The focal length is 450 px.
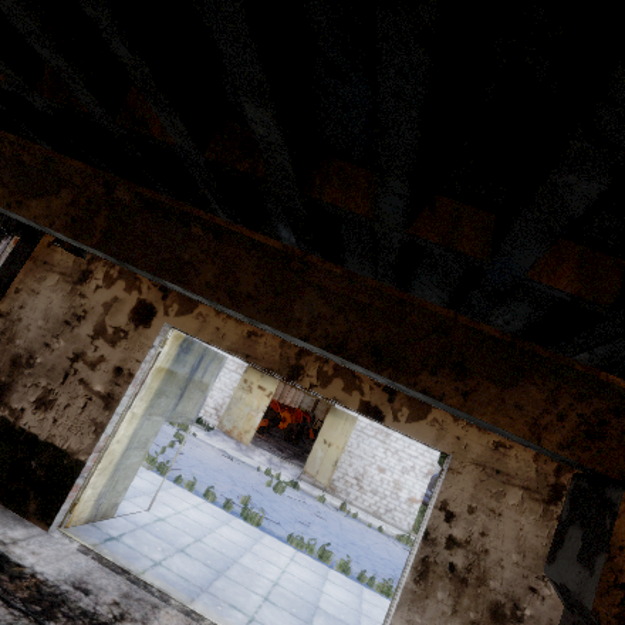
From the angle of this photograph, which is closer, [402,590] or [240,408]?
[402,590]

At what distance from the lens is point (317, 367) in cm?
797

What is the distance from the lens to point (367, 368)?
2.31 m

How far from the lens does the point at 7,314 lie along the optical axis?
902 cm

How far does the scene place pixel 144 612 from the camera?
6.86 meters

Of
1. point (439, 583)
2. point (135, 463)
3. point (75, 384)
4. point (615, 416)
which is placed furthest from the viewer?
point (135, 463)

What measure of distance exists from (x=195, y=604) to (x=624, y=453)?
8025 mm

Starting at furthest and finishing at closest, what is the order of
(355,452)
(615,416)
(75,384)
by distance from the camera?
(355,452), (75,384), (615,416)

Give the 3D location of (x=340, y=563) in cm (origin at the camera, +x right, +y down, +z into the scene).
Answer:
(81, 706, 1294)

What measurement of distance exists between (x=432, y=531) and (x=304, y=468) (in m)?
19.3

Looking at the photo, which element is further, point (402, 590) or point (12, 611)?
point (402, 590)

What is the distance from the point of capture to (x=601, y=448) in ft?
6.69

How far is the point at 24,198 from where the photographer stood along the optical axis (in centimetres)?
281

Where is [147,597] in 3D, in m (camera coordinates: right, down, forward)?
(-2.53, 4.40, 7.28)

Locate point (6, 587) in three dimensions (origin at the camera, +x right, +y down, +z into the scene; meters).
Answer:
(-3.89, 3.51, 6.11)

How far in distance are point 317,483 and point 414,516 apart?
5425mm

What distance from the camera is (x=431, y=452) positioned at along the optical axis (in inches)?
980

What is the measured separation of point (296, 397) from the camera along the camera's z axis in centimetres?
7623

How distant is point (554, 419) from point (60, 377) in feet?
28.3

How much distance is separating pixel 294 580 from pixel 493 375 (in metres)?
10.6

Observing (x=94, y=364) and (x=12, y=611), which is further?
(x=94, y=364)

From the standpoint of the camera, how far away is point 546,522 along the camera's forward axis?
6883mm

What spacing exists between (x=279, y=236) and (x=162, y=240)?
1.01 m
